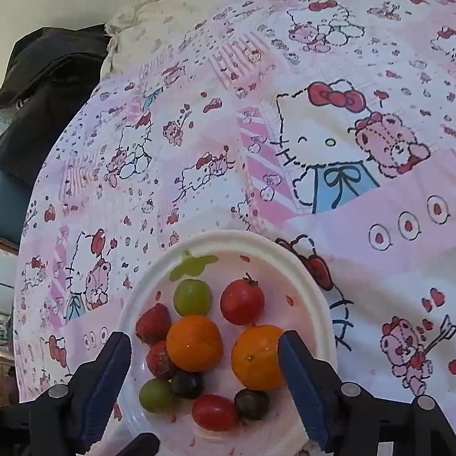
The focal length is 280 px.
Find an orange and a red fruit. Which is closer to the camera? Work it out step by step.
Orange: at (254, 356), depth ≈ 16.3 cm
Red fruit: at (241, 299), depth ≈ 19.3 cm
Compare the depths: 16.3 < 19.3
Answer: orange
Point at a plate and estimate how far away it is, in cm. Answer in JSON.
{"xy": [243, 453], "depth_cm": 16.3}
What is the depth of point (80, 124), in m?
0.499
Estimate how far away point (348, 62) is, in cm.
18.4
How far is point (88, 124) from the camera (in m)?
0.498
